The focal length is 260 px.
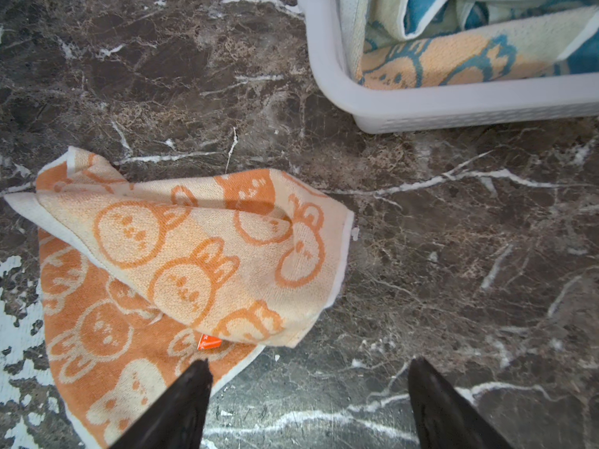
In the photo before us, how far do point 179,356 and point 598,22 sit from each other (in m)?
0.357

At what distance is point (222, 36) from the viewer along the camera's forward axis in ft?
0.863

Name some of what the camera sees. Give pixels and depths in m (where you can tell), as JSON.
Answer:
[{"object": "towel", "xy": [186, 265], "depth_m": 0.200}, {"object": "white mesh basket", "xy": [502, 100]}]

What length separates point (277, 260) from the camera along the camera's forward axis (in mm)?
193

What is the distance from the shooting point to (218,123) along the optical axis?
252 millimetres

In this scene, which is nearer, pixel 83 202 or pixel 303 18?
pixel 83 202

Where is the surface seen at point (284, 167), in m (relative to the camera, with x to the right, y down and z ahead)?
(-0.014, -0.049, 0.241)

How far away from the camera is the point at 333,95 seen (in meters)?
0.133

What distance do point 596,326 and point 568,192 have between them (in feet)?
0.335

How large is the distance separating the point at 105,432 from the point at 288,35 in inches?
14.47

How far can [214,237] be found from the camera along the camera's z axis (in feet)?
0.677

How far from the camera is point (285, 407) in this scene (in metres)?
0.216

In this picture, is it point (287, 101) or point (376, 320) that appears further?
point (287, 101)

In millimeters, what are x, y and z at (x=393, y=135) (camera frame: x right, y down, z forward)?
(85, -75, 233)

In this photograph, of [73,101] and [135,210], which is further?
[73,101]

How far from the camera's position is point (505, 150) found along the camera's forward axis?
222 mm

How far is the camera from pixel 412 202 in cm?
22.5

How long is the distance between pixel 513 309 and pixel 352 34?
23.0 cm
